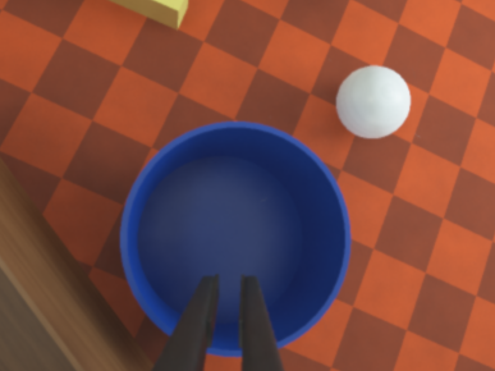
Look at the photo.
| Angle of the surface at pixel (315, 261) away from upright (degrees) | 1 |
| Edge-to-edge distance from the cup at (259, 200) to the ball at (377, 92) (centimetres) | 4.4 |
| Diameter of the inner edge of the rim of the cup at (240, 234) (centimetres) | 9.0 |
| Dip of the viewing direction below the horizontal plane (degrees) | 78 |
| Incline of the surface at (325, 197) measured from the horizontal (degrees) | 89 |
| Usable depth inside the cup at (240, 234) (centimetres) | 6.1 |
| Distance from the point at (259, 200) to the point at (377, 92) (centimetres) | 8.4 |
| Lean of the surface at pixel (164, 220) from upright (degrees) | 90 |
